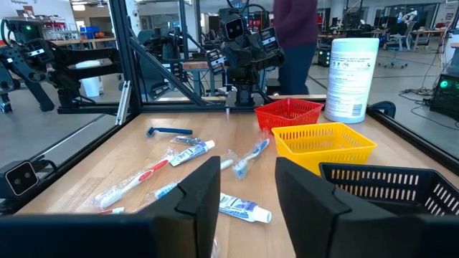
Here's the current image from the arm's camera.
How far is it from the fingertips to the toothbrush @ (112, 198)? Reply in plain English.
approx 32.9cm

The black basket @ (409, 190): offset from the fingertips, in the hand frame? Reply in plain English.
Should be 24.9cm to the right, 14.4cm down and 18.3cm forward.

Work out how far the gripper fingertips are from the tube @ (242, 208). Reply in plain English.
About 23.5cm straight-line.

